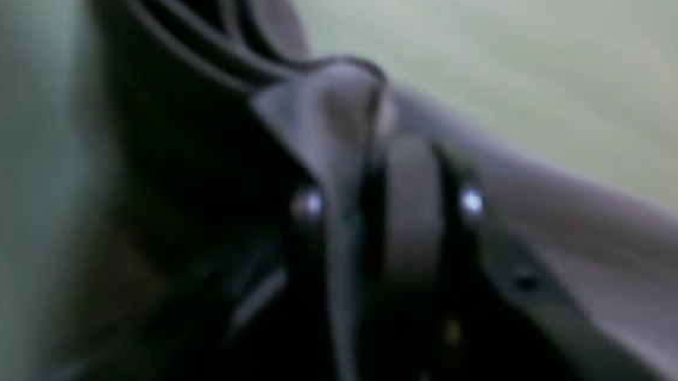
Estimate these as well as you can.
What's the z-distance of the spot at (x=61, y=114) from the camera?
Options: 40.5 cm | 19.1 cm | 9.0 cm
19.1 cm
please estimate depth for the spot at (x=513, y=118)
Options: 79.4 cm | 11.5 cm | 21.9 cm | 41.7 cm
21.9 cm
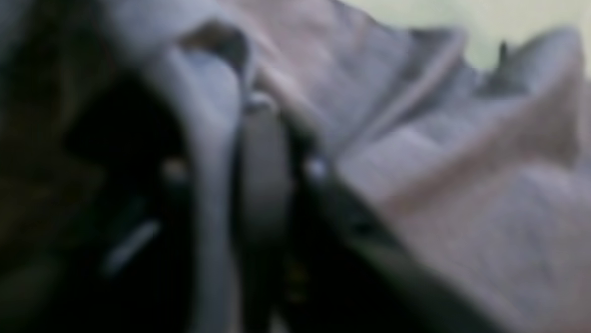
What's the z-distance of the spot at (x=436, y=74) from the camera?
Options: 26.7 cm | 19.0 cm
26.7 cm
please estimate depth for the spot at (x=345, y=94)
Options: 25.4 cm | 48.2 cm
25.4 cm
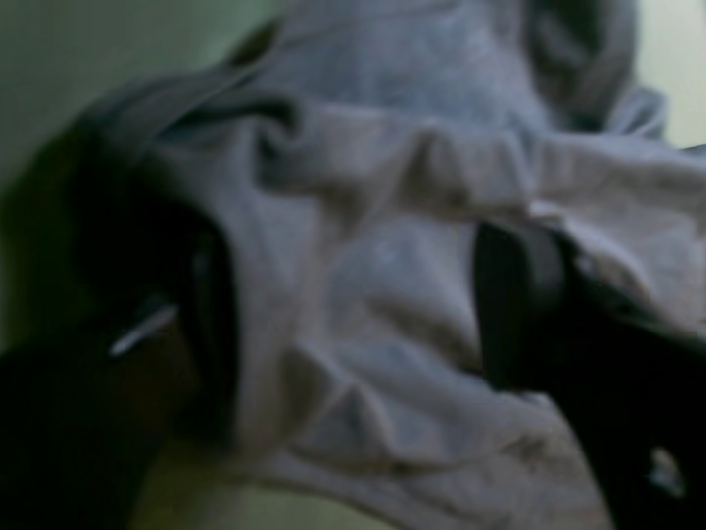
What's the z-distance of the spot at (x=373, y=378) from the camera?
Options: 9.0 cm | 25.2 cm | 12.7 cm | 17.9 cm
17.9 cm
please estimate depth for the spot at (x=388, y=428)
Options: 8.5 cm | 2.0 cm | 17.4 cm | 4.1 cm
17.4 cm
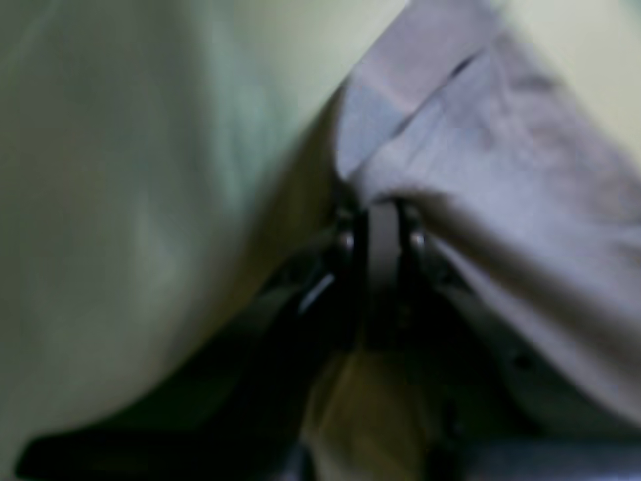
What's the z-distance of the spot at (x=328, y=41) from the camera?
Options: 14.6 cm | 26.5 cm
26.5 cm
please estimate depth for the spot at (x=301, y=49)
Options: 37.4 cm | 25.9 cm | 12.5 cm | 18.0 cm
25.9 cm
